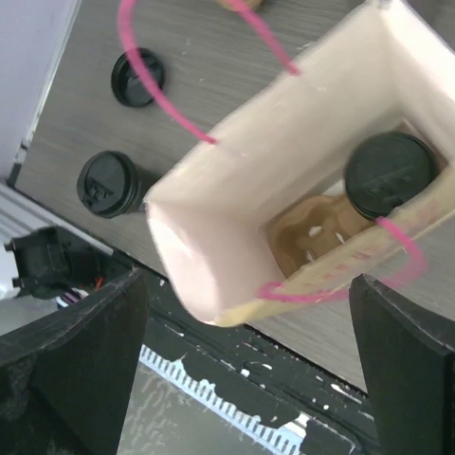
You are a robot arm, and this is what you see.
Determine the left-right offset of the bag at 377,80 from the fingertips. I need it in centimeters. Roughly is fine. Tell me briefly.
10 centimetres right.
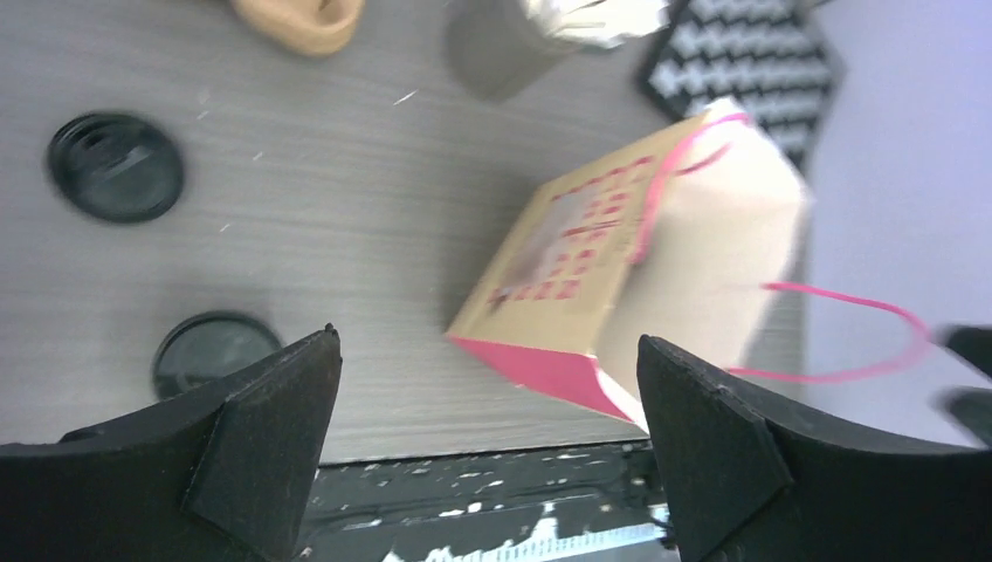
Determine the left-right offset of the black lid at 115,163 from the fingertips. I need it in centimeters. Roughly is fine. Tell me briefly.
31 centimetres left.
